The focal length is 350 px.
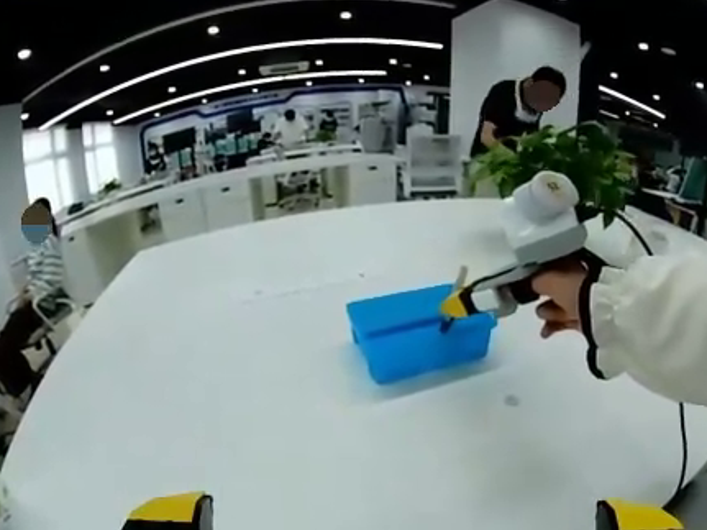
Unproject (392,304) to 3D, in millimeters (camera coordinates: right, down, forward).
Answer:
(54, 54, 474)

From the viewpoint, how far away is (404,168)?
288.9cm

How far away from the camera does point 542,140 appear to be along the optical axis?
0.659 meters

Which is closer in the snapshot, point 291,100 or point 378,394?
point 378,394

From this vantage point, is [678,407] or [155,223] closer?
[678,407]

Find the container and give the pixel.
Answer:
(420, 337)

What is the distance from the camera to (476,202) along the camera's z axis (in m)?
1.207

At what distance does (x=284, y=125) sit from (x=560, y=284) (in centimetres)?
561.7

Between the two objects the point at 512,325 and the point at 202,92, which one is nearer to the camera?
the point at 512,325

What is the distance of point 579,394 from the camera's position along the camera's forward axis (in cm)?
32.4

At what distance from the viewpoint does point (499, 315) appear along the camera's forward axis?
0.324 m

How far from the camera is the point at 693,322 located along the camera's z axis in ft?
0.480

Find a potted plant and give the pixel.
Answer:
(561,159)

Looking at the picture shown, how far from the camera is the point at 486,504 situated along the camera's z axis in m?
0.224

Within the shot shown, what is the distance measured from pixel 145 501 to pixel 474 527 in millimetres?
321

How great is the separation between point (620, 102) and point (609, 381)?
5.531 m

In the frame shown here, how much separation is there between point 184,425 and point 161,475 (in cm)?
7.2

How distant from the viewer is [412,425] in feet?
1.053

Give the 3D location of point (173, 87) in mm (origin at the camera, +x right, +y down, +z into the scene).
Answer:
(-3177, -3175, 4862)
